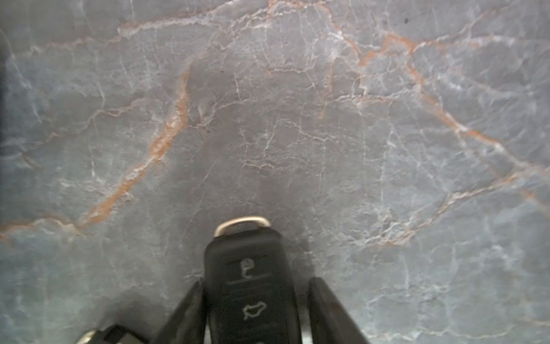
Query: If I'm looking through this camera, how far away is point (x=290, y=44)? (Unit: centimetres)
Result: I'd estimate 10.0cm.
Query: Tell me how far into the scene the black car key near (x=250, y=299) sits, measured from the camera. (Unit: centimetres)
Result: It's roughly 8.0cm from the lens.
Query: Point (x=122, y=321) is how far from the camera? (Unit: centimetres)
Result: Looks like 9.0cm.
Query: What's the range from the camera to point (x=11, y=324)? (Unit: centimetres)
Result: Approximately 8.8cm.
Query: What's the straight distance from the black car key near (x=250, y=299) over to point (x=111, y=57)? (Unit: centimetres)
Result: The distance is about 11.3cm.
Query: In this picture, how far from the camera is point (x=441, y=309)? (Unit: centimetres)
Result: It's about 9.9cm away.
